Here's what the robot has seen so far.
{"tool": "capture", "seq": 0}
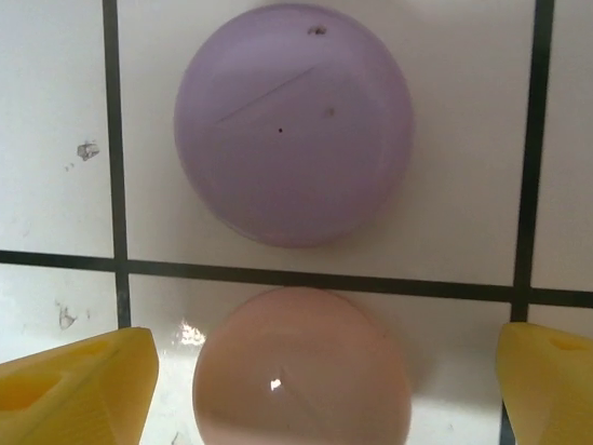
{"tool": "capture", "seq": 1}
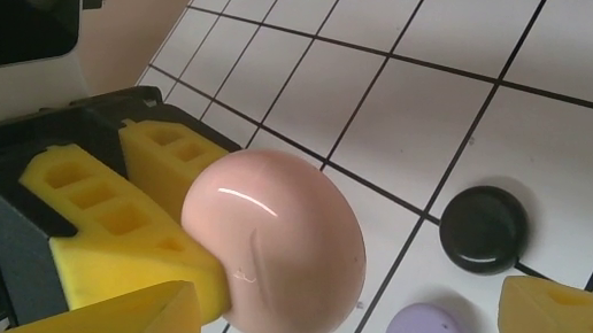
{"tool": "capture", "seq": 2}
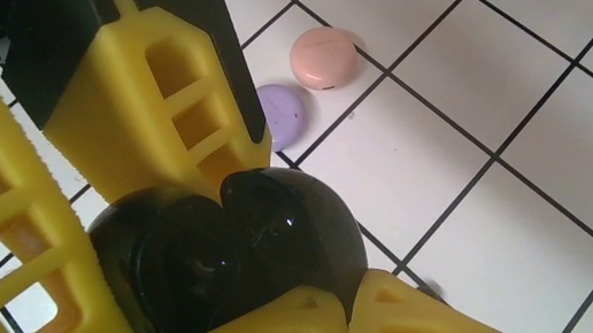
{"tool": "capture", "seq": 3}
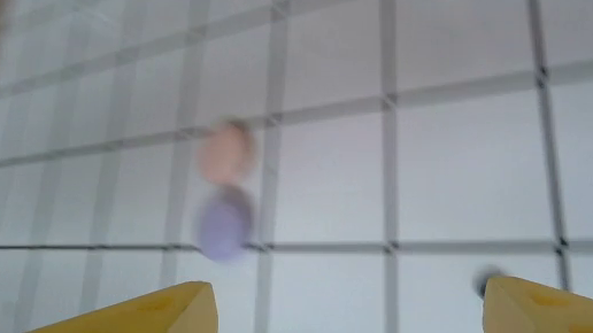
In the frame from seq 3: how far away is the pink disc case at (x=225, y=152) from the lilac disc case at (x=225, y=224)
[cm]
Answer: 5.7 cm or so.
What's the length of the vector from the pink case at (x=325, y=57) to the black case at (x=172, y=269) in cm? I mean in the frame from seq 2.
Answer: Straight line: 26.5 cm.
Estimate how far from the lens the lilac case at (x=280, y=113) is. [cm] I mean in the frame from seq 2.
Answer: About 31.4 cm.
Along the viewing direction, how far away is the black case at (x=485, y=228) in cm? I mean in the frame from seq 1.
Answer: The black case at (x=485, y=228) sits about 24.2 cm away.
